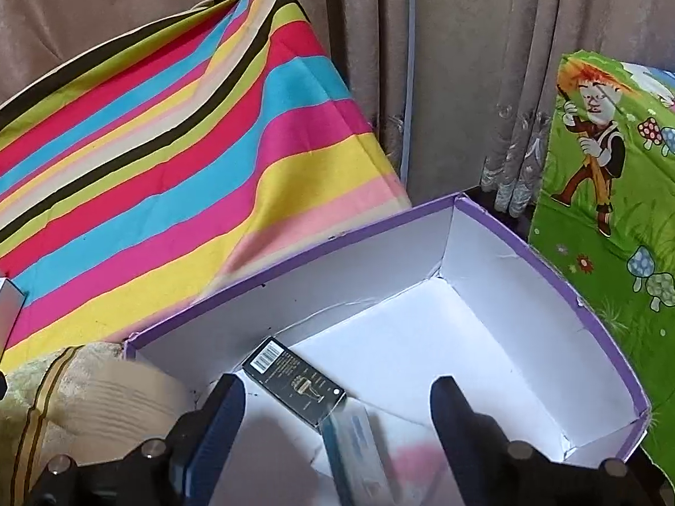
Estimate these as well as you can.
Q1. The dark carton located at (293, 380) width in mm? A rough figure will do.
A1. 38

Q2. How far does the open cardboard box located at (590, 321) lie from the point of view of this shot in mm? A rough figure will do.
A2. 200

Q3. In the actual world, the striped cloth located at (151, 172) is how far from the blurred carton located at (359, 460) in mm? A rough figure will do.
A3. 360

